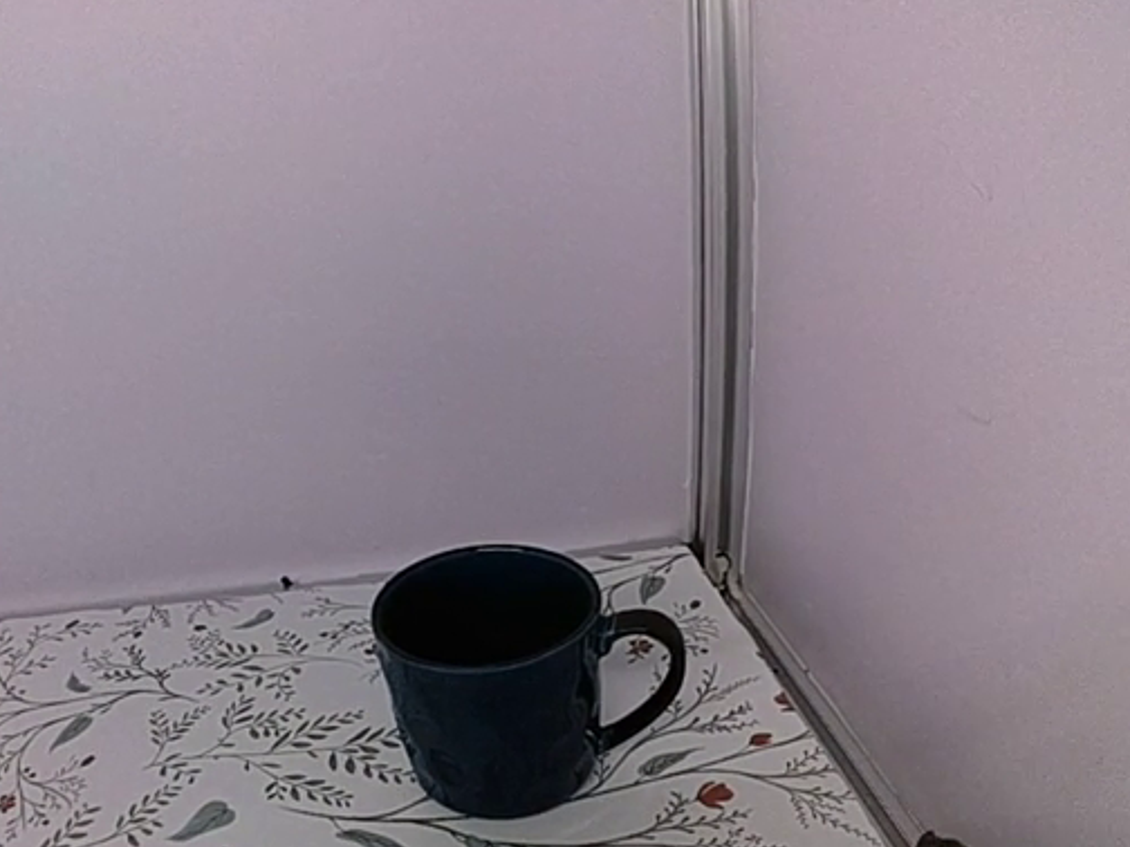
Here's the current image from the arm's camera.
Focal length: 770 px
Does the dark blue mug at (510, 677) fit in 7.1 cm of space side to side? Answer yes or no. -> No
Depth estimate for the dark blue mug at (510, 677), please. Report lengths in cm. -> The depth of the dark blue mug at (510, 677) is 25.6 cm.
